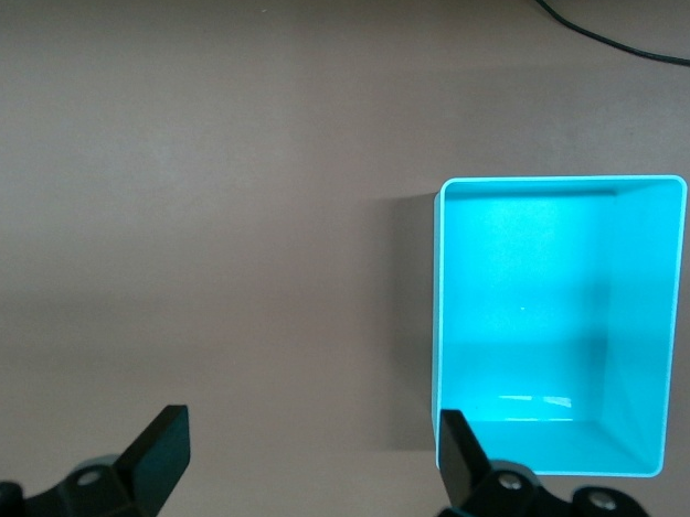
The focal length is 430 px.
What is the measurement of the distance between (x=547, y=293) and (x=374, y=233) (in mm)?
230

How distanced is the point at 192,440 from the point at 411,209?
42.8 cm

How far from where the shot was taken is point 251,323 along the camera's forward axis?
1.822ft

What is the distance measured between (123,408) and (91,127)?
1.226 ft

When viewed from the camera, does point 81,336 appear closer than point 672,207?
No

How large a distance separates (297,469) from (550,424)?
0.34 meters

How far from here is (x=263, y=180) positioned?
53.1 centimetres

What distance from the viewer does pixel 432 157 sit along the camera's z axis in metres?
0.52

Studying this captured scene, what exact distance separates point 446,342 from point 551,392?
153 mm

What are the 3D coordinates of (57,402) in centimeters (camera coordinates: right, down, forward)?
(-39.5, 19.9, 58.2)

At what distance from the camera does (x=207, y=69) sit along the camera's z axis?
1.696ft

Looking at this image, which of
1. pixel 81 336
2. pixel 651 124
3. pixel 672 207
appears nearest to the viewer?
pixel 672 207

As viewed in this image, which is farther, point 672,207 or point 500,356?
point 500,356

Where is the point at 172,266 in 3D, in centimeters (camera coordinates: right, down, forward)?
(-22.2, 1.0, 55.1)

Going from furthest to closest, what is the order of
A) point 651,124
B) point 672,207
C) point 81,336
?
point 81,336 → point 651,124 → point 672,207

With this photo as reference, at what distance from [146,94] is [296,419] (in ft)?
1.50

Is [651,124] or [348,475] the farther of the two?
[348,475]

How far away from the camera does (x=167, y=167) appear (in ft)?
1.75

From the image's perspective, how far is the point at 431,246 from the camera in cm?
53.3

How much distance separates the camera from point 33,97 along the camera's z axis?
20.91 inches

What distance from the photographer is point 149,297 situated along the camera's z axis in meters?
0.56

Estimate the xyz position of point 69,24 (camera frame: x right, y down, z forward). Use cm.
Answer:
(-33.6, -28.5, 51.8)

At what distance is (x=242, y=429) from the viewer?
1.887 ft
